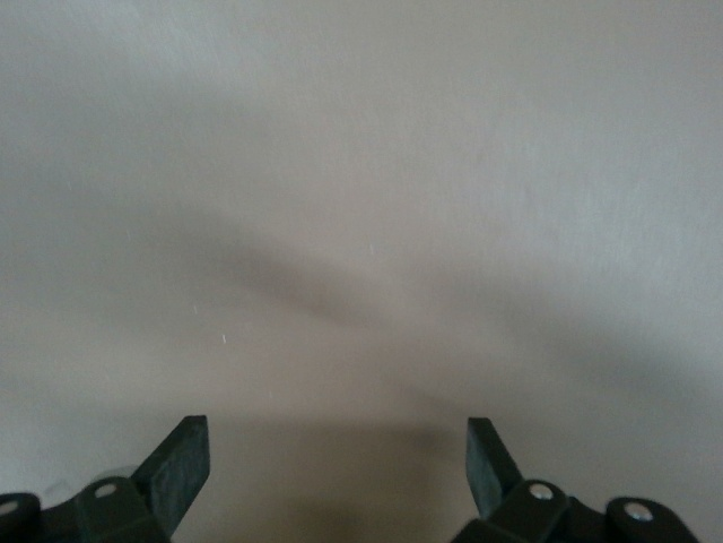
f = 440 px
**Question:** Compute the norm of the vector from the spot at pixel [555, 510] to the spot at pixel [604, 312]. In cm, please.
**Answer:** 20.4 cm

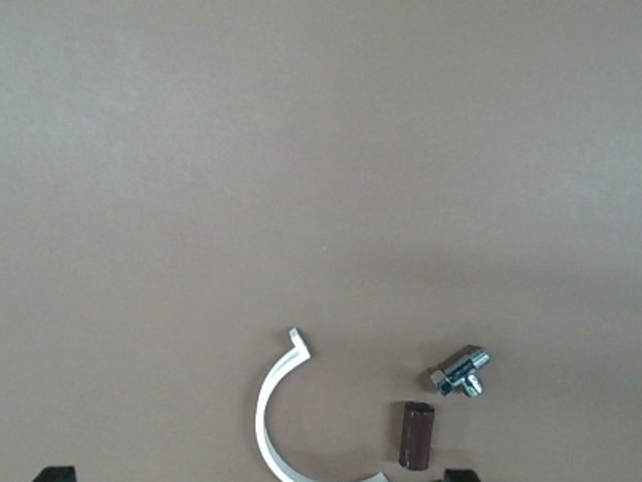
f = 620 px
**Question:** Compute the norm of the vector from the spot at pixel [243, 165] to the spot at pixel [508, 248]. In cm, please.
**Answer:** 26.7 cm

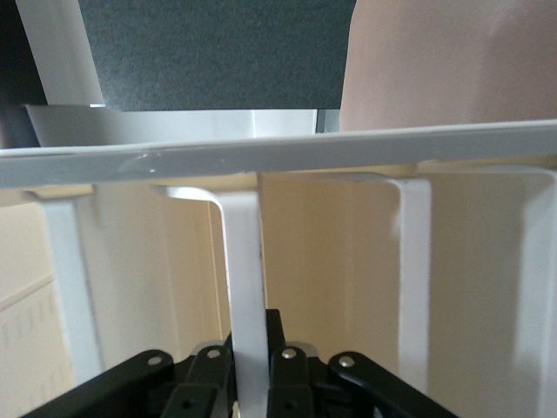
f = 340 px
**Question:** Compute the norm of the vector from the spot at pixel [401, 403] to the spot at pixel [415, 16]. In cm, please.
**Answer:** 33.2 cm

